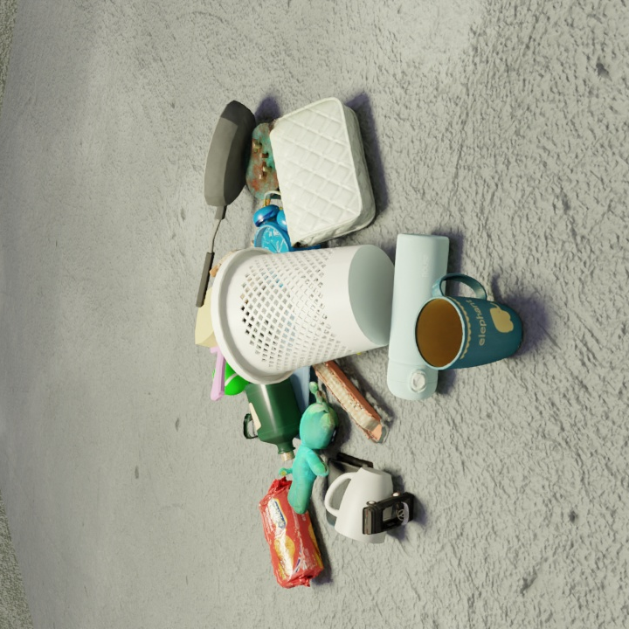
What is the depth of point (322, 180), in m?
1.113
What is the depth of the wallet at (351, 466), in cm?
118.2
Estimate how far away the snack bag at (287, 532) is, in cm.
127.6
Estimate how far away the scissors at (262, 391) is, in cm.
138.0
